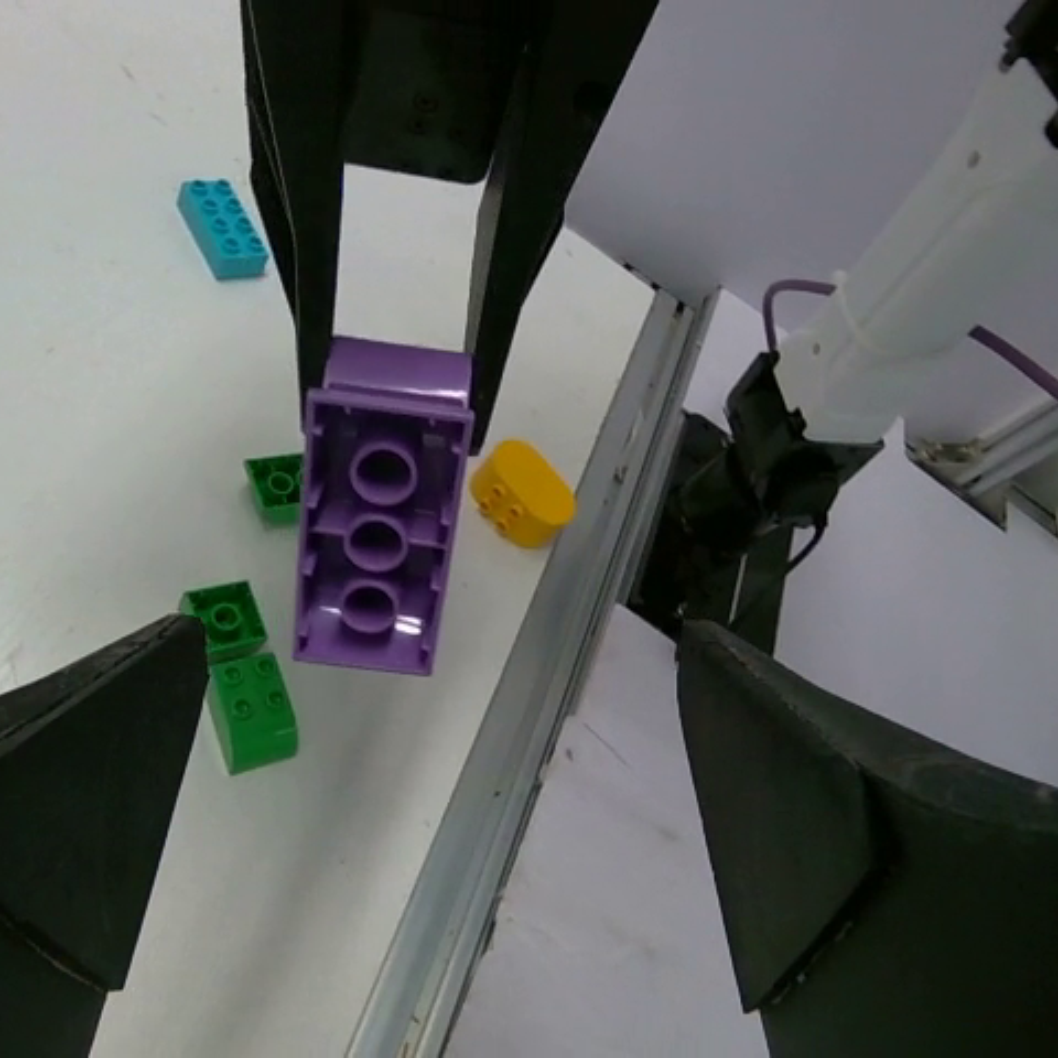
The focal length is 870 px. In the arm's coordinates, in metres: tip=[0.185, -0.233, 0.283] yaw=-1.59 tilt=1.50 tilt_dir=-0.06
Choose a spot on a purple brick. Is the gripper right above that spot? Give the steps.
Purple brick: at (380, 527)
Going straight down, the gripper lands at: (166, 919)
Error right in the image ≈ -0.004 m
Error up in the image ≈ 0.036 m
Image right, in the arm's axes = (cos(yaw), sin(yaw)) = (cos(-1.59), sin(-1.59)) = (-0.019, -1.000)
Image up, in the arm's axes = (-sin(yaw), cos(yaw)) = (1.000, -0.019)
Move = error right · image right + error up · image up = -0.004 · (-0.019, -1.000) + 0.036 · (1.000, -0.019) = (0.036, 0.003) m
Goal = tip + move = (0.185, -0.233) + (0.036, 0.003) = (0.221, -0.230) m
Distance to move = √(0.036² + 0.003²) = 0.036 m
Lined up (within 0.02 m)? 0.036 ≥ 0.02, so no
